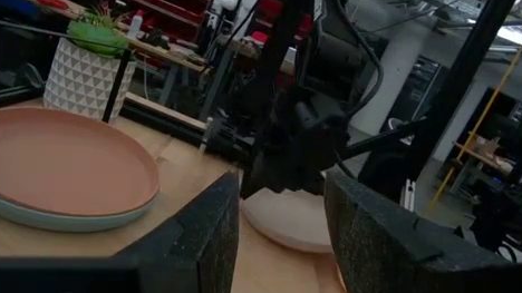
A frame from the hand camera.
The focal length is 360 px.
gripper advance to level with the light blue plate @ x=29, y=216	14.5 centimetres.
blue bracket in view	N.
